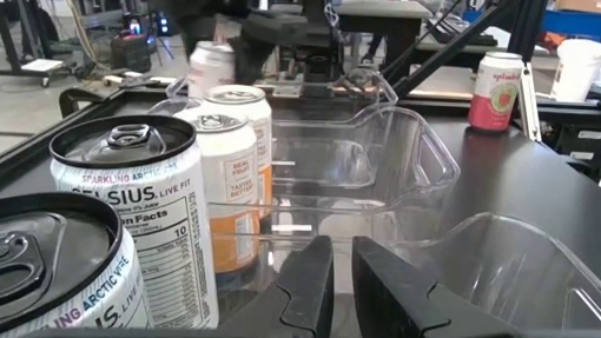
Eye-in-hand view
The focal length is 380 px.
what's the real distance point (517, 13) to point (599, 265)
In centimetres, please.
51.4
How distant is point (192, 296) from point (418, 296) in centimetres?
13.2
Determine whether point (599, 265) is located at a distance greater than 80 cm from the camera. Reply YES or NO.
NO
